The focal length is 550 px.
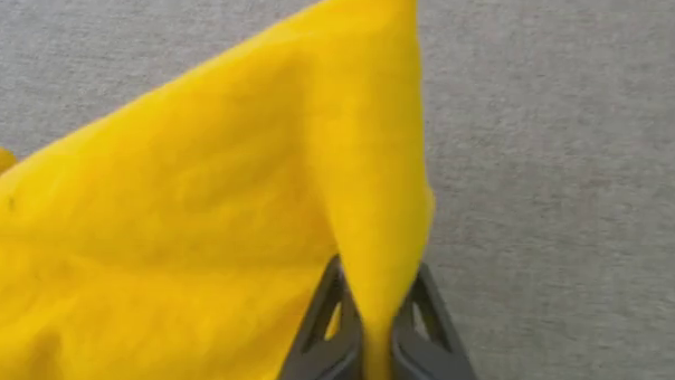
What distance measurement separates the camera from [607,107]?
17.9cm

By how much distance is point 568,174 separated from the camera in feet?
0.557

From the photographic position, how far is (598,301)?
0.151 meters

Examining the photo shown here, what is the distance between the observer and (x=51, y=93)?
21.8 centimetres

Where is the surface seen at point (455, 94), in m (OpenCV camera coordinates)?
(0.041, -0.033, 0.190)

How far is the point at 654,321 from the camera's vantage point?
14.6cm

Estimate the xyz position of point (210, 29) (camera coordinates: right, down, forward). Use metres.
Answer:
(-0.050, -0.063, 0.222)

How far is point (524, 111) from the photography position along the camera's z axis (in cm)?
18.3

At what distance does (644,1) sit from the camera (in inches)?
7.86

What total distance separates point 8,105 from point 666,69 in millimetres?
243

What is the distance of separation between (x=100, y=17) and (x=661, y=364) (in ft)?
0.785

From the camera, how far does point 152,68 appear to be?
8.50 inches

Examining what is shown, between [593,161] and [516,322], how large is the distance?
0.059m

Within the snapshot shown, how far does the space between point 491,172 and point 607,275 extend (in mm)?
46

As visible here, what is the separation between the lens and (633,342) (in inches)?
5.70

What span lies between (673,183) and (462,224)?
0.067 meters

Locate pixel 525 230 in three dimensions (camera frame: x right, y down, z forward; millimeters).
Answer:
(57, 12, 163)
